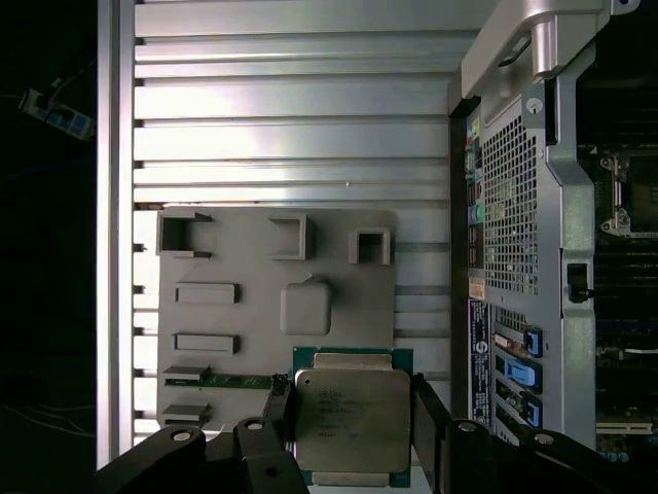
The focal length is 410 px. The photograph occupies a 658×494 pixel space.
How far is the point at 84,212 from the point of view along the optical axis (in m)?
1.226

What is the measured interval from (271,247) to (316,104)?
0.459 ft

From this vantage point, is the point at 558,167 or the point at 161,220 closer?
the point at 558,167

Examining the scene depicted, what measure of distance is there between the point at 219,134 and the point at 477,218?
0.246 m

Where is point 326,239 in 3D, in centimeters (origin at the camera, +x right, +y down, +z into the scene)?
(0.0, -1.4, 37.4)

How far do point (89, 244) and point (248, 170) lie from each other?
3.486ft

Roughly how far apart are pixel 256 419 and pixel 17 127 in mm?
1517

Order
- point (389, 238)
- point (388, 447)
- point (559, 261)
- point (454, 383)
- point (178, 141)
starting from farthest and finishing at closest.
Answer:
point (178, 141) > point (454, 383) > point (389, 238) > point (559, 261) > point (388, 447)

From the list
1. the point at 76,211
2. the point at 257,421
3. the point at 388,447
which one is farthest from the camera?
the point at 76,211

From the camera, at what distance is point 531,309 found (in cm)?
24.0

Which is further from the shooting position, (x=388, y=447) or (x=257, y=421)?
(x=388, y=447)

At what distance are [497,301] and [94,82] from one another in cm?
136.6

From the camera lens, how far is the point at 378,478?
148 mm

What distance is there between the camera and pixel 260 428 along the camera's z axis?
10.8 centimetres

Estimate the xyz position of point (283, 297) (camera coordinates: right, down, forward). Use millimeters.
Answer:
(-25, 25, 236)

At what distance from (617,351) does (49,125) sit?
1486 millimetres

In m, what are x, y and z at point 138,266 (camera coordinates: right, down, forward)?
(-0.181, 0.011, 0.389)

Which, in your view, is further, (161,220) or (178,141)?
(178,141)

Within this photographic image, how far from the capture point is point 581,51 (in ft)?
0.715

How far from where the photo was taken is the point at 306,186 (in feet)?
1.250

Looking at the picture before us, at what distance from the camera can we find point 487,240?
0.309m

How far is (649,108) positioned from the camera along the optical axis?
347 millimetres

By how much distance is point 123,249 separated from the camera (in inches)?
15.30
